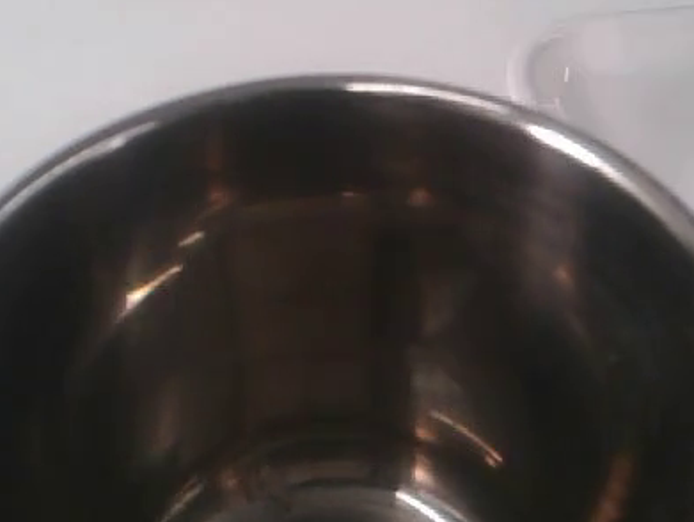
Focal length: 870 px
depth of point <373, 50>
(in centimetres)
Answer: 28.9 centimetres
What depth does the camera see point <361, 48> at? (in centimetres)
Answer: 29.0 centimetres
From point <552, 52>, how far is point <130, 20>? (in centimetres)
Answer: 14.5 centimetres
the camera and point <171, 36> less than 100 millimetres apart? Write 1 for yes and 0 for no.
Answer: 0
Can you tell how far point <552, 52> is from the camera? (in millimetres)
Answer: 276 millimetres
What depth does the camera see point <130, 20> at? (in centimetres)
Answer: 30.0 centimetres
